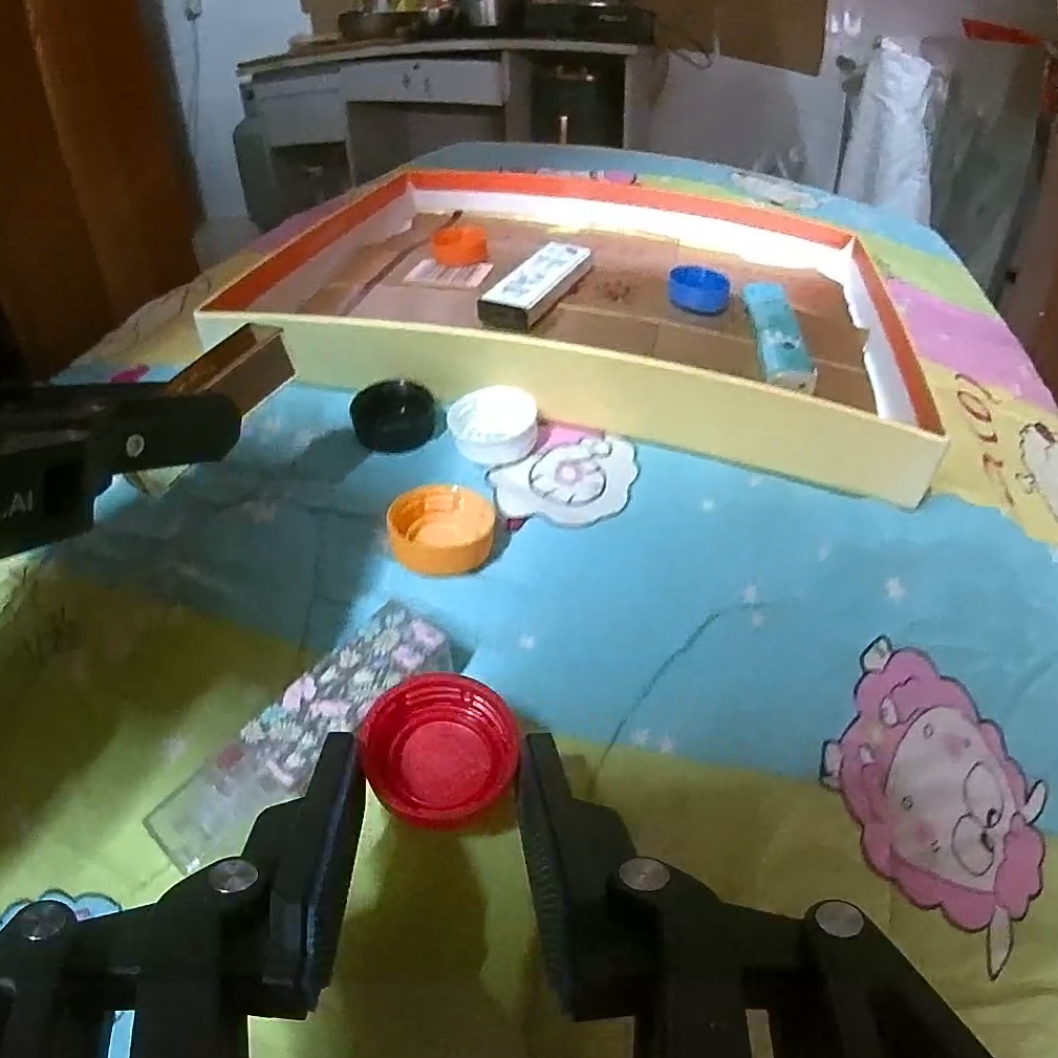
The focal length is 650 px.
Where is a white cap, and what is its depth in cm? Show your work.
Location: (494, 423)
Edges: (453, 435), (539, 415)
Size in pixels = √((539 - 453)² + (435 - 415)²) = 88 px
Real size ≈ 3.0 cm
Depth = focal length × real size / size in pixels = 650 × 3.0 / 88 = 22.2 cm
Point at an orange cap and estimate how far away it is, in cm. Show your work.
Location: (440, 527)
Edges: (386, 531), (496, 531)
Size in pixels = 496 - 386 = 110 px
Real size ≈ 3.1 cm
Depth = focal length × real size / size in pixels = 650 × 3.1 / 110 = 18.3 cm
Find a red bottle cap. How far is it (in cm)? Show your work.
Location: (440, 751)
Edges: (428, 673), (454, 829)
Size in pixels = √((454 - 428)² + (829 - 673)²) = 158 px
Real size ≈ 3.1 cm
Depth = focal length × real size / size in pixels = 650 × 3.1 / 158 = 12.8 cm
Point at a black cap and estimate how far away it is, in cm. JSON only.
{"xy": [392, 413], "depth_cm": 22.0}
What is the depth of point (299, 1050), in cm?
10.5
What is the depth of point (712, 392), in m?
0.190
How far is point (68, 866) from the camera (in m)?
0.132
